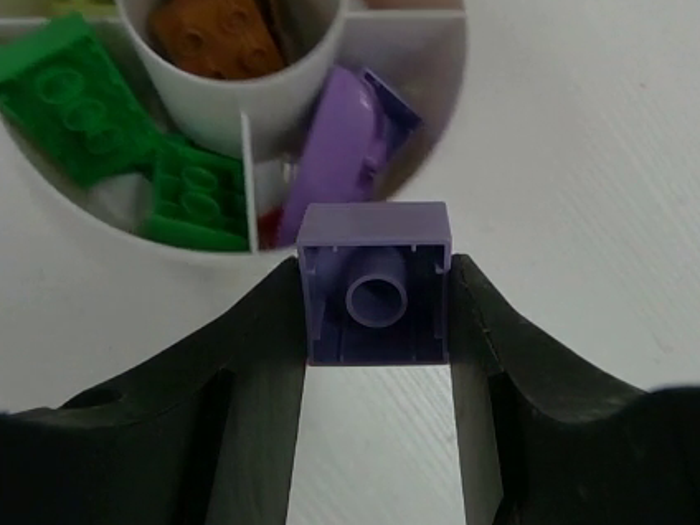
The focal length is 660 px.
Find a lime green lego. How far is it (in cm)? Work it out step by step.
Pixel: (53, 80)
Edges: (26, 135), (120, 73)
Span in pixels = sqrt((120 - 26)^2 + (135 - 73)^2) = 113 px
True span ≈ 3.2 cm
Depth = focal length * true span / span in pixels = 660 * 3.2 / 113 = 18.7 cm
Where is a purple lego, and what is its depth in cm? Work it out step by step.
Pixel: (375, 258)
Edges: (373, 203), (373, 364)
Span in pixels = 364 - 203 = 161 px
True span ≈ 3.4 cm
Depth = focal length * true span / span in pixels = 660 * 3.4 / 161 = 13.9 cm
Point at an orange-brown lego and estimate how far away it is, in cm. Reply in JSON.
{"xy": [213, 35], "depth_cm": 21.0}
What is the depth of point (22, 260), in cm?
26.0
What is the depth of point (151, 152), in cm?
23.1
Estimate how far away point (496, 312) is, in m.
0.11
